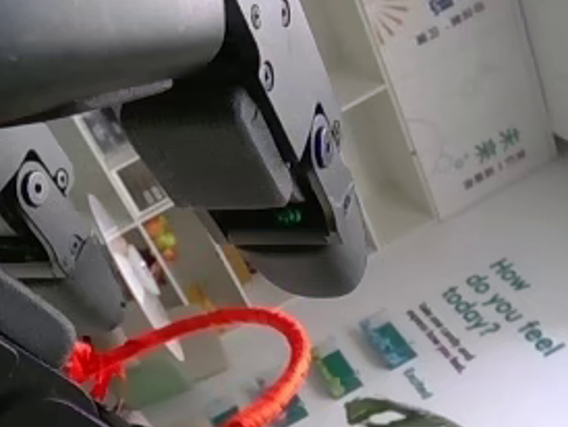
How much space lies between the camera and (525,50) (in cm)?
406.0

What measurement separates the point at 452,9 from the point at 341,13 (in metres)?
0.504

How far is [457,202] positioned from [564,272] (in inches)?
31.69

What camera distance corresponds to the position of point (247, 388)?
389.7 centimetres

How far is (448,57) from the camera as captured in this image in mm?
3962

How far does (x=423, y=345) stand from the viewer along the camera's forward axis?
143.87 inches

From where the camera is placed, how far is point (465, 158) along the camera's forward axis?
421.6cm

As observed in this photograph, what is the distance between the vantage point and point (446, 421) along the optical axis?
2086mm

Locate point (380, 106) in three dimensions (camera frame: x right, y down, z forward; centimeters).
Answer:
(45.4, -50.5, 404.4)

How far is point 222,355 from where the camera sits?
156.94 inches

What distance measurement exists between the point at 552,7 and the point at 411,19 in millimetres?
596

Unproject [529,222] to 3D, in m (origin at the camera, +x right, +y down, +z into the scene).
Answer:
(1.153, 0.051, 3.991)

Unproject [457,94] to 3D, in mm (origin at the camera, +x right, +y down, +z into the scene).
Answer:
(818, -563, 4061)

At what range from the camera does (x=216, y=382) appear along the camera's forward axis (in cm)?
401.8

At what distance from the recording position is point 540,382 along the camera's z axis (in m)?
3.232
